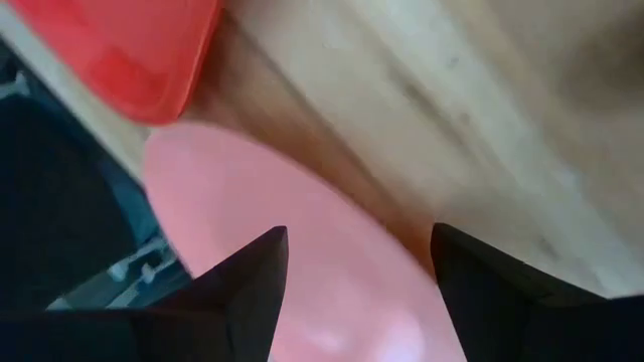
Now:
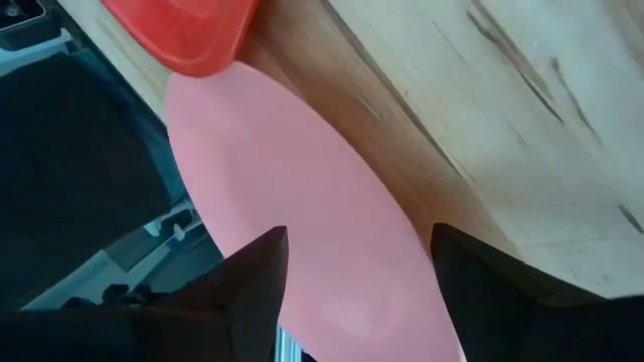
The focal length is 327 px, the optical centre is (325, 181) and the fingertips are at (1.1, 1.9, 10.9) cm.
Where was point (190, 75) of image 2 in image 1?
[149, 122]
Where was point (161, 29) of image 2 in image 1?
[115, 78]
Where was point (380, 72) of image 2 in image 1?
[324, 121]
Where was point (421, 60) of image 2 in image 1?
[357, 111]
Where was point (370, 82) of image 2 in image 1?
[317, 129]
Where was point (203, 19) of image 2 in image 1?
[155, 74]
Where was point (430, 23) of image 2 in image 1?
[360, 79]
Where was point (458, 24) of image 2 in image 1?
[383, 82]
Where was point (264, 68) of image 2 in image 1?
[220, 120]
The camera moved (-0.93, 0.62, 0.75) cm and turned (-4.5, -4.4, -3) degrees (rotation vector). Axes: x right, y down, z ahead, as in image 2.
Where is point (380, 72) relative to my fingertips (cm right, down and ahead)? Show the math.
Same point in image 1: (324, 121)
Lens distortion: small
Corrected for the turn = (324, 121) rotated by (4.5, 4.4, 3) degrees = (353, 94)
Shift in x = 353 − 380 = -27 px
Pixels from centre = 353 − 325 = 28 px
Depth = (focal length × move right − pixels from centre × move ahead) ÷ shift = (327 × (-0.93) − 28 × 0.75) ÷ (-27) = (-304.11 − 21) ÷ (-27) = -325.11 ÷ (-27) = 12.0 cm
Right of the camera = (x − centre x) × depth ÷ focal length = (380 − 325) × 12.0 ÷ 327 = 2.0 cm
Down from the camera = (y − centre y) × depth ÷ focal length = (72 − 181) × 12.0 ÷ 327 = -4.0 cm
Offset = (right, down, depth) − fingertips = (2.0, -4.0, 12.0) − (1.1, 1.9, 10.9) = (0.9, -5.9, 1.1) cm
Is that point where the fingertips would close? no
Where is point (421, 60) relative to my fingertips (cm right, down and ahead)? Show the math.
Same point in image 1: (357, 111)
Lens distortion: small
Corrected for the turn = (357, 111) rotated by (4.5, 4.4, 3) degrees = (388, 85)
Shift in x = 388 − 421 = -33 px
Pixels from centre = 388 − 325 = 63 px
Depth = (focal length × move right − pixels from centre × move ahead) ÷ shift = (327 × (-0.93) − 63 × 0.75) ÷ (-33) = (-304.11 − 47.25) ÷ (-33) = -351.36 ÷ (-33) = 10.6 cm
Right of the camera = (x − centre x) × depth ÷ focal length = (421 − 325) × 10.6 ÷ 327 = 3.1 cm
Down from the camera = (y − centre y) × depth ÷ focal length = (60 − 181) × 10.6 ÷ 327 = -3.9 cm
Offset = (right, down, depth) − fingertips = (3.1, -3.9, 10.6) − (1.1, 1.9, 10.9) = (2.0, -5.8, -0.3) cm
Is that point where the fingertips would close? no
